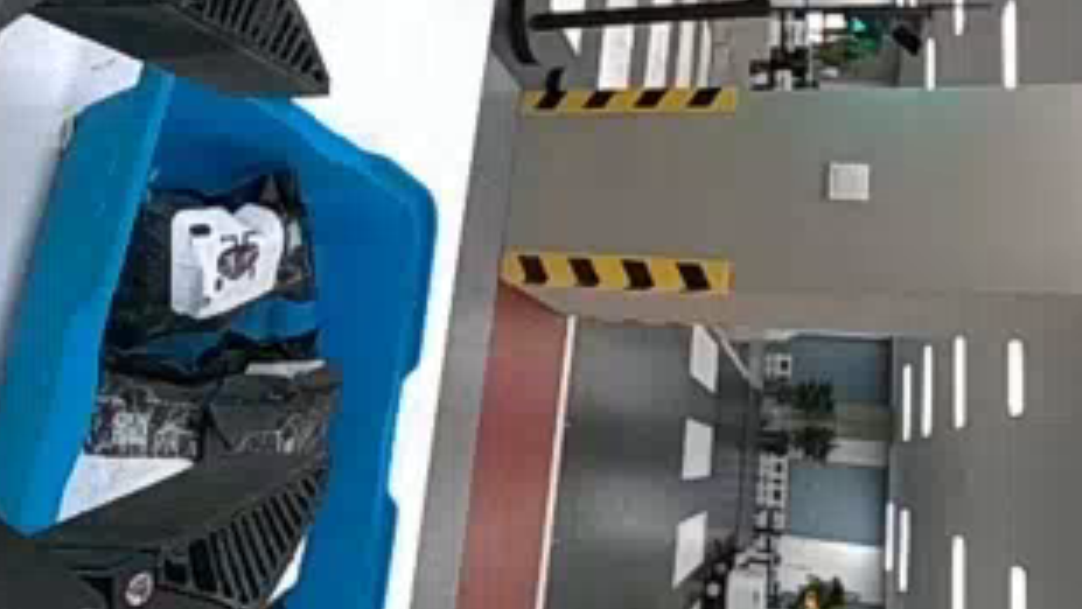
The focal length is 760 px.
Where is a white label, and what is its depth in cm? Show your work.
Location: (229, 246)
Edge pixels: (229, 215), (229, 309)
Apparent span = 309 − 215 = 94 px
Real span ≈ 4.7 cm
Depth = focal length × real span / apparent span = 760 × 4.7 / 94 = 38.0 cm
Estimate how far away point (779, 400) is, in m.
12.09
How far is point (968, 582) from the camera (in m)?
7.54
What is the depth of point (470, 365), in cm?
248.3
